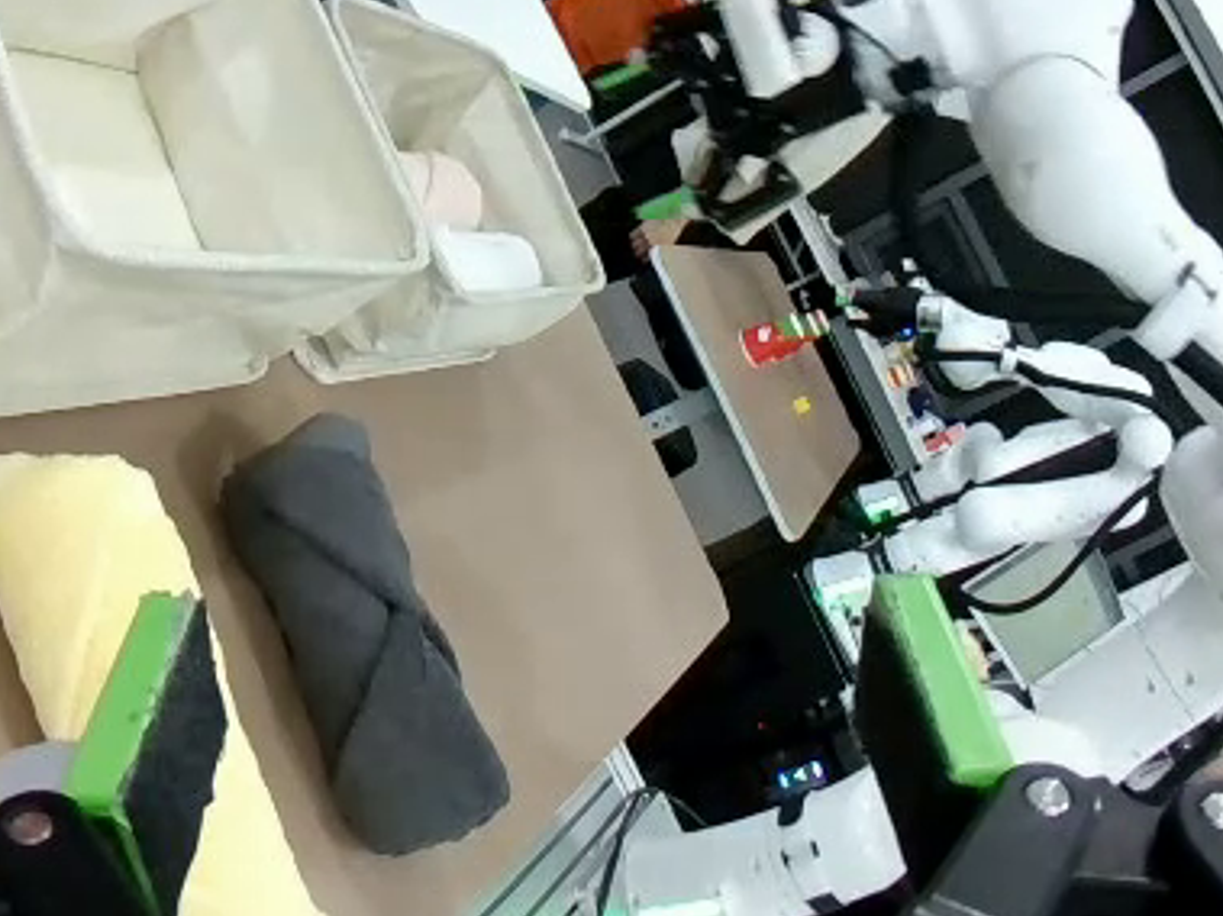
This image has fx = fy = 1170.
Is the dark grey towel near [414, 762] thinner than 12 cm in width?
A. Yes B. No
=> A
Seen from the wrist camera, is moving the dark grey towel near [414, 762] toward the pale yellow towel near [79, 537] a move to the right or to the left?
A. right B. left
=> B
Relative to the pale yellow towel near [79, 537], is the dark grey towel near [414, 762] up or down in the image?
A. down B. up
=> A
